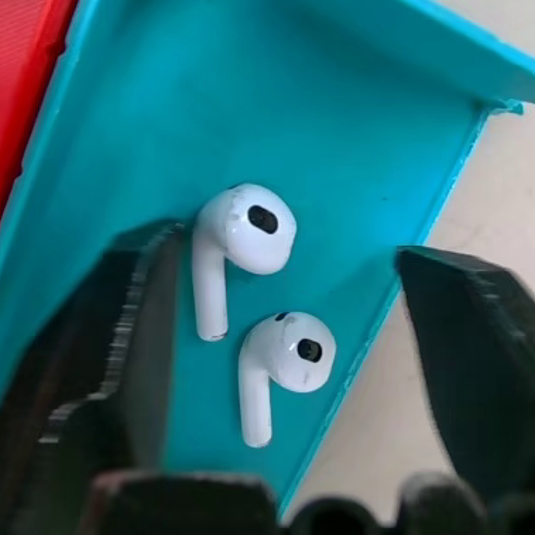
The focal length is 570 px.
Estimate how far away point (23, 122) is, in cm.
7.9
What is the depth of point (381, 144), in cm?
11.1
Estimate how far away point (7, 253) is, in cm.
8.3
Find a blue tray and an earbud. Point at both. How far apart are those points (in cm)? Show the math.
Blue tray: at (240, 52), depth: about 10.3 cm
Earbud: at (247, 226), depth: about 9.7 cm
Gap across the image: about 3.2 cm
Depth gap = 10.3 - 9.7 = 0.6 cm
Total distance = sqrt(gap across the image^2 + depth gap^2) = sqrt(3.2^2 + 0.6^2) = 3.3 cm
